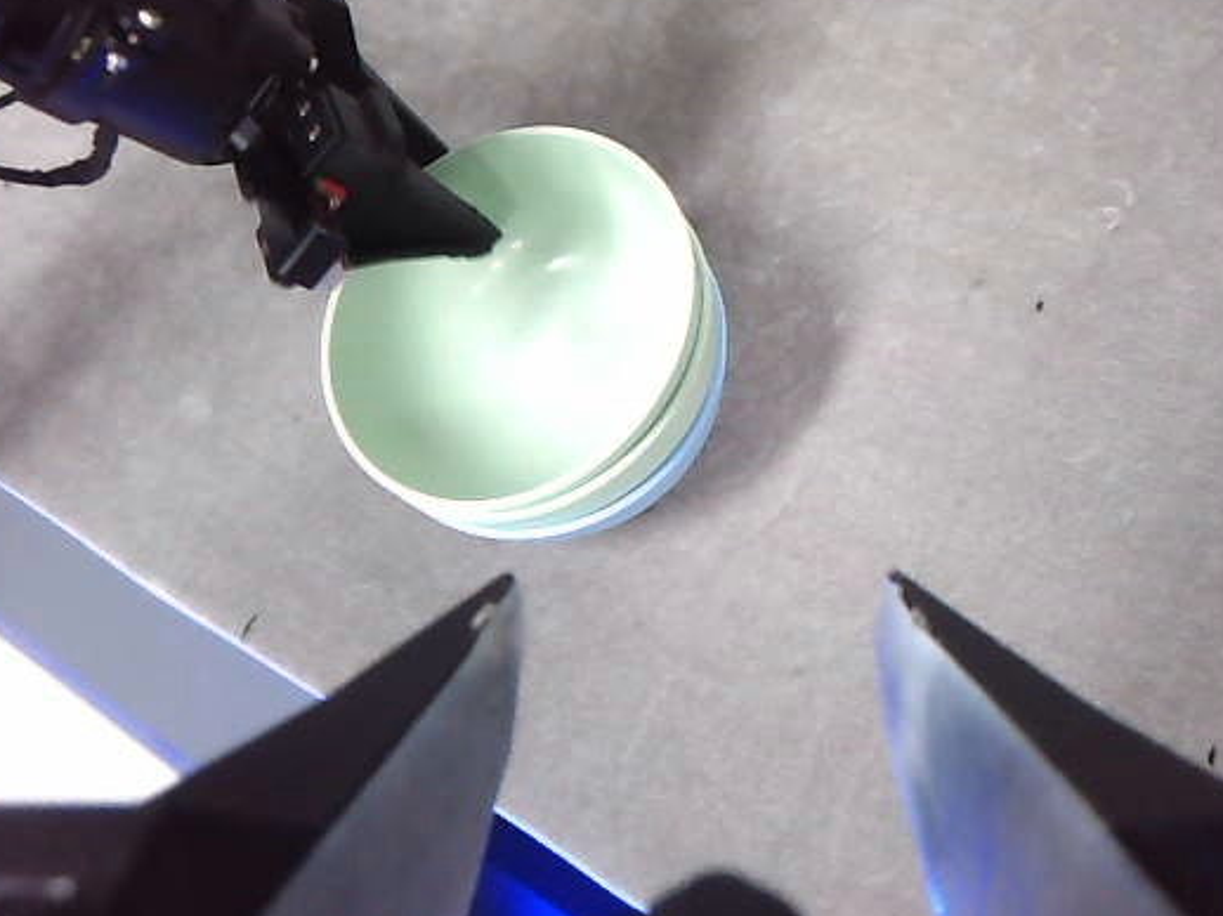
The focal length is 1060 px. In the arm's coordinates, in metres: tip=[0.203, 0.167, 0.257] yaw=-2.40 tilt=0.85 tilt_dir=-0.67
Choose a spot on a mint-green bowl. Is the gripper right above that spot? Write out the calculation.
Mint-green bowl: pixel (487, 381)
Going straight down, the gripper lands at: (825, 806)
Offset right in the image ≈ -0.119 m
Offset up in the image ≈ 0.150 m
Image right, in the arm's axes = (cos(yaw), sin(yaw)) = (cos(-2.40), sin(-2.40)) = (-0.737, -0.675)
Image up, in the arm's axes = (-sin(yaw), cos(yaw)) = (0.675, -0.737)
Move = offset right · image right + offset up · image up = -0.119 · (-0.737, -0.675) + 0.150 · (0.675, -0.737) = (0.189, -0.030) m
Goal = tip + move = (0.203, 0.167) + (0.189, -0.030) = (0.392, 0.137) m
Length of the move = √(0.189² + (-0.030)²) = 0.191 m
Lined up (within 0.02 m)? 0.191 ≥ 0.02, so no
